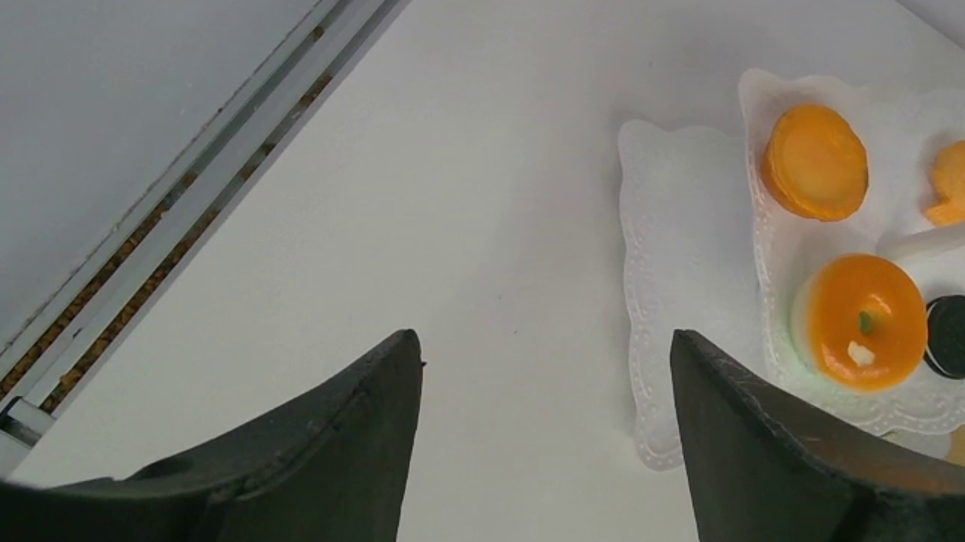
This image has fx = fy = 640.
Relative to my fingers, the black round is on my right.
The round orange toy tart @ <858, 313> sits 8.6 inches from the gripper's fingertips.
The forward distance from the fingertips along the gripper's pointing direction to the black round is 4.2 inches.
